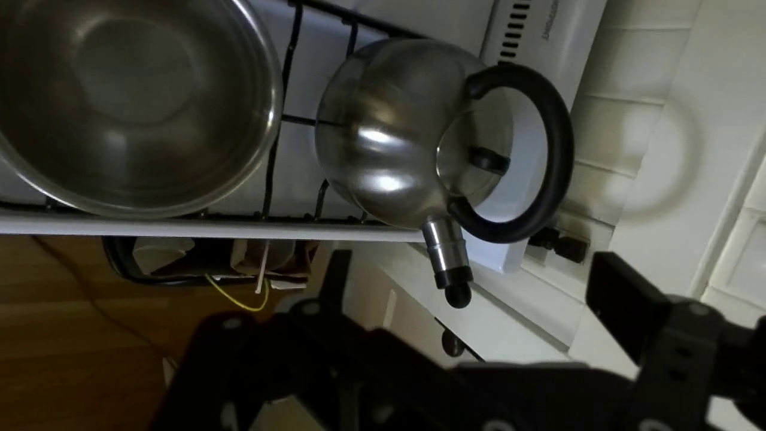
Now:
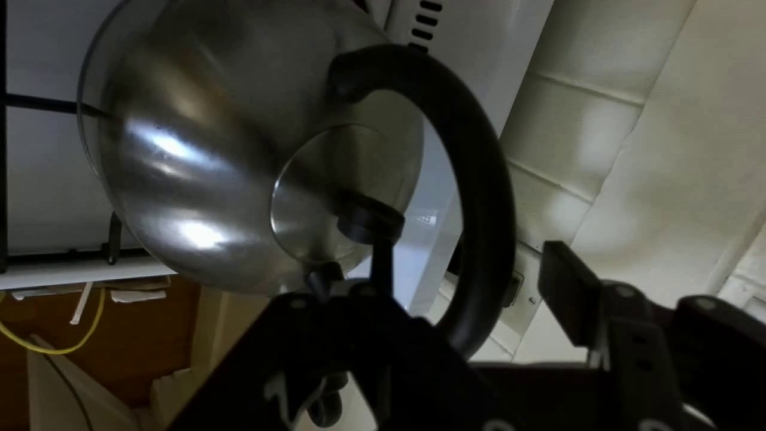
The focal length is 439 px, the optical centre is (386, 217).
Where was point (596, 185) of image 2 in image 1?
[637, 164]
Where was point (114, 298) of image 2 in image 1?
[272, 285]
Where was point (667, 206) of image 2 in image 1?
[688, 168]
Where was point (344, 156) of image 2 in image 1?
[471, 130]
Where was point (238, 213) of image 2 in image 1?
[416, 163]
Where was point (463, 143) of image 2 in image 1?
[541, 101]
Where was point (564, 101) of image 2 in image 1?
[607, 111]
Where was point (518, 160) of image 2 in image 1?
[581, 157]
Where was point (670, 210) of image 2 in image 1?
[691, 171]
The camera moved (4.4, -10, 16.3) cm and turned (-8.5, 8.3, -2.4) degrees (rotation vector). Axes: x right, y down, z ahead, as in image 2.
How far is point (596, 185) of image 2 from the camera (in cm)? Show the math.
Match in image 1: (637, 164)
Lens distortion: small
With the camera's turn undone = (637, 164) rotated by (8.5, -8.3, 2.4) degrees = (567, 111)
Shift in y = 111 − 185 = -74 px
Pixels from centre = 111 − 217 = -106 px
Depth = (focal length × move down − pixels from centre × move ahead) ÷ shift = (439 × (-10) − (-106) × 16.3) ÷ (-74) = (-4390 − (-1727.8)) ÷ (-74) = -2662.2 ÷ (-74) = 36.0 cm
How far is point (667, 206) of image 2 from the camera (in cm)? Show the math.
Match in image 1: (688, 168)
Lens distortion: small
With the camera's turn undone = (688, 168) rotated by (8.5, -8.3, 2.4) degrees = (611, 118)
Shift in y = 118 − 206 = -88 px
Pixels from centre = 118 − 217 = -99 px
Depth = (focal length × move down − pixels from centre × move ahead) ÷ shift = (439 × (-10) − (-99) × 16.3) ÷ (-88) = (-4390 − (-1613.7)) ÷ (-88) = -2776.3 ÷ (-88) = 31.5 cm
